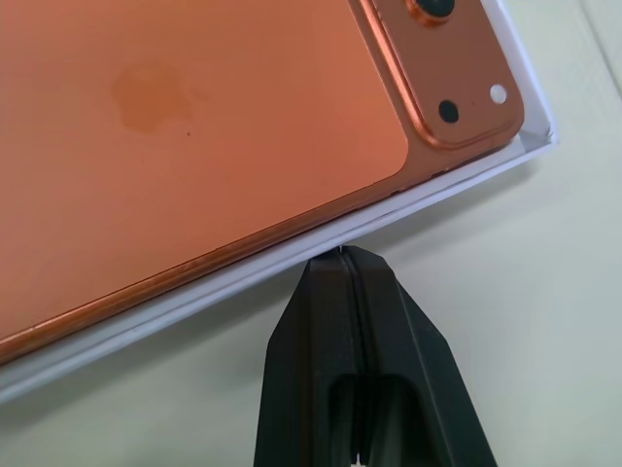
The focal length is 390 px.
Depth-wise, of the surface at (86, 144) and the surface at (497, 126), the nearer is the surface at (86, 144).
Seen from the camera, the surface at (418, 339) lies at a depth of 2.5 inches.
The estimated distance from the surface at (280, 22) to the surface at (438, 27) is 1.7 inches.
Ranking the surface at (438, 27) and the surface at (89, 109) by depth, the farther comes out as the surface at (438, 27).
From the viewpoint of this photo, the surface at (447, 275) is 5.1 inches away.
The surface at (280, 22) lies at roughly 3.5 inches from the camera.
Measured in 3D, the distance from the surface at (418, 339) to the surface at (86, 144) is 2.9 inches.
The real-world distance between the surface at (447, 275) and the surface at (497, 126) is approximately 2.0 inches.
